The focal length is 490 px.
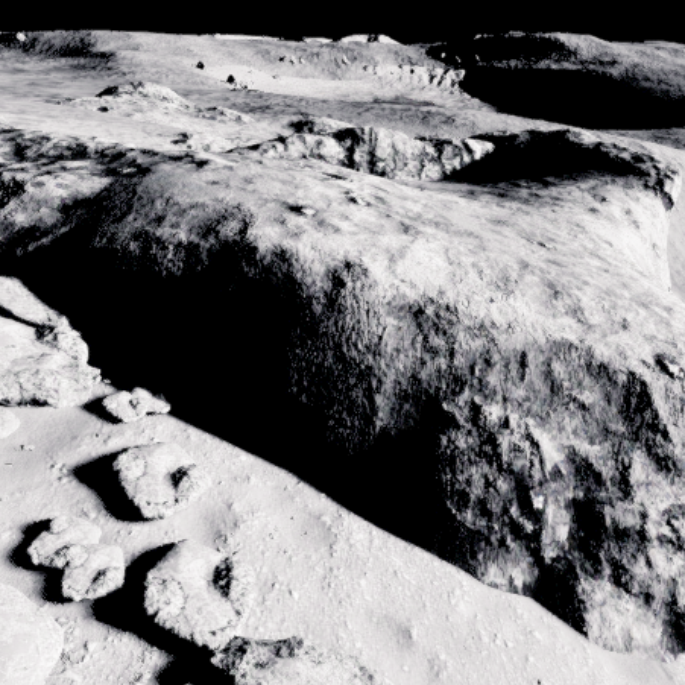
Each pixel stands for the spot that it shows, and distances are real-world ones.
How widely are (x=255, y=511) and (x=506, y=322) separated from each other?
4063 mm

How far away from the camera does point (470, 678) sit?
4.51 m

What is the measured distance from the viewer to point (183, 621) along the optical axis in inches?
155

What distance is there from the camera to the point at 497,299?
22.4ft

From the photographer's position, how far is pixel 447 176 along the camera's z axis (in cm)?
2103

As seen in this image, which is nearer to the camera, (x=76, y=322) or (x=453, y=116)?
(x=76, y=322)

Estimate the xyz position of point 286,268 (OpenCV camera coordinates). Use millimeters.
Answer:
(-730, -989, 6550)

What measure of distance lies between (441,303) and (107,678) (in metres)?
5.28

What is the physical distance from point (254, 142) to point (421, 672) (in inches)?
1027

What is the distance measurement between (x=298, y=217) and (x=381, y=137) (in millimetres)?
14345

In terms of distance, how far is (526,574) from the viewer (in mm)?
5713

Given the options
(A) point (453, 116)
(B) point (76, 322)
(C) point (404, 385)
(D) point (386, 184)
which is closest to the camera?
(C) point (404, 385)

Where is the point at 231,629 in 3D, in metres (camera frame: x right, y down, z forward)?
(-0.91, 2.38, 4.01)

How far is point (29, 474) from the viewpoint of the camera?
4892 mm

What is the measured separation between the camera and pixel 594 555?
5.83 m

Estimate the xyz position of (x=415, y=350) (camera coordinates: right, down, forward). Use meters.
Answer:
(0.97, 0.10, 6.34)

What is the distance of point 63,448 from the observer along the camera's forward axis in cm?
530

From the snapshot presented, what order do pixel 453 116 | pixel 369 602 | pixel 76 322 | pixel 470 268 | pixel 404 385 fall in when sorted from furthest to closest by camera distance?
pixel 453 116
pixel 470 268
pixel 76 322
pixel 404 385
pixel 369 602

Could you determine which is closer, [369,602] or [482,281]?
[369,602]

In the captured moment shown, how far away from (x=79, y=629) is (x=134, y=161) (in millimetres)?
8062

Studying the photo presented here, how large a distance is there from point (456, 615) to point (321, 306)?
156 inches

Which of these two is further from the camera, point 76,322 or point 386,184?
point 386,184

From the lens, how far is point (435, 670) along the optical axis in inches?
176
